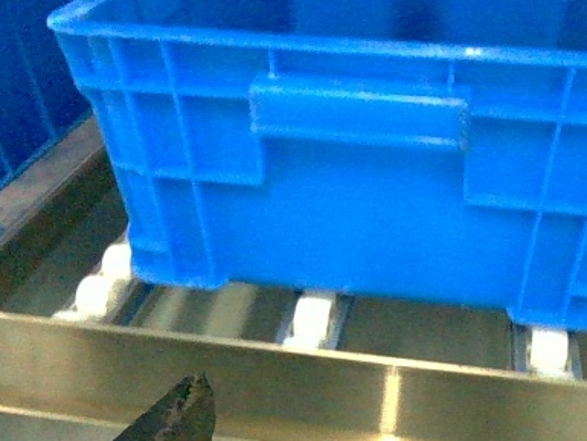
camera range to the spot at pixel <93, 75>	32 cm.
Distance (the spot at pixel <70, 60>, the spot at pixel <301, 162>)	12 cm.
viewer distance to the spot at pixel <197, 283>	37 cm.
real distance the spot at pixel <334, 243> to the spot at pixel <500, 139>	11 cm.
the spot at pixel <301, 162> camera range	32 cm.
